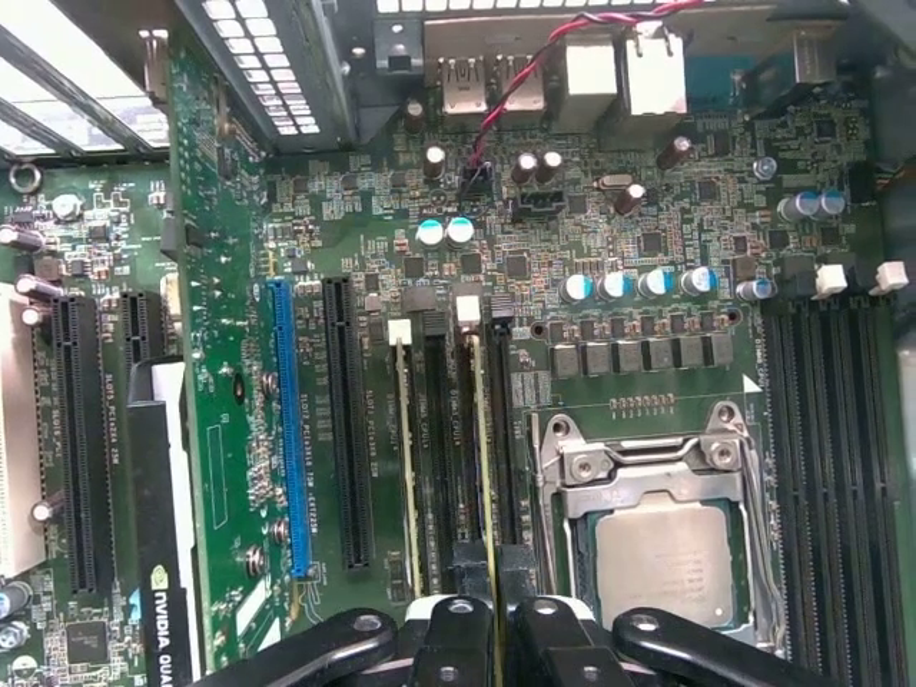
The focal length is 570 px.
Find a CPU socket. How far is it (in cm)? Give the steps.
Location: (660, 553)
Edges: (541, 540), (765, 524)
Size in pixels = √((765 − 541)² + (540 − 524)²) = 225 px
Actual size ≈ 7.5 cm
Distance from the camera = focal length × actual size ÷ size in pixels = 570 × 7.5 ÷ 225 = 19.0 cm
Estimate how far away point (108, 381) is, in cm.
17.7
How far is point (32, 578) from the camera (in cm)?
17.5
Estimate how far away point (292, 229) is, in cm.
18.2
